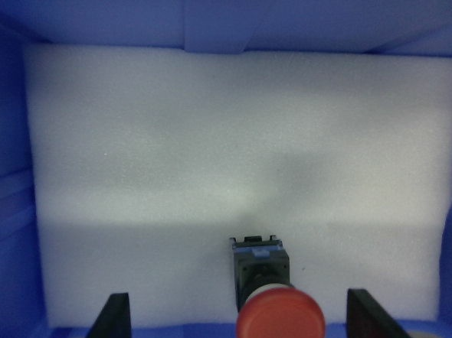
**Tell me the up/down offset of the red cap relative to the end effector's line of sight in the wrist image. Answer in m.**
down: 0.006 m

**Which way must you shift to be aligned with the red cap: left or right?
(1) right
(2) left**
(1)

